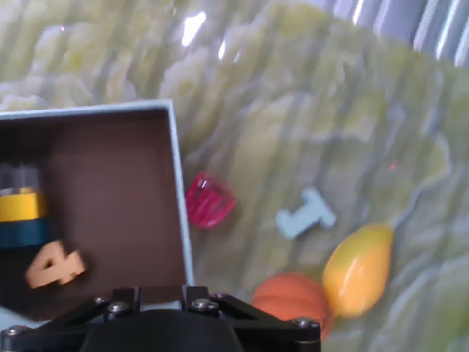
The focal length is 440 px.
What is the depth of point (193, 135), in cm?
36.6
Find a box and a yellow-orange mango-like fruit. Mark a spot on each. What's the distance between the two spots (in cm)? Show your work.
Box: at (102, 150), depth ≈ 35.9 cm
Yellow-orange mango-like fruit: at (356, 273), depth ≈ 34.2 cm
Offset in the image plane ≈ 22.1 cm
Depth offset = 35.9 - 34.2 = 1.7 cm
Straight-line distance = sqrt(offset in the image plane^2 + depth offset^2) = sqrt(22.1^2 + 1.7^2) = 22.2 cm
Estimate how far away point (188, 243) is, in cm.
30.2
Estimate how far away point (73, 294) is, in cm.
35.8
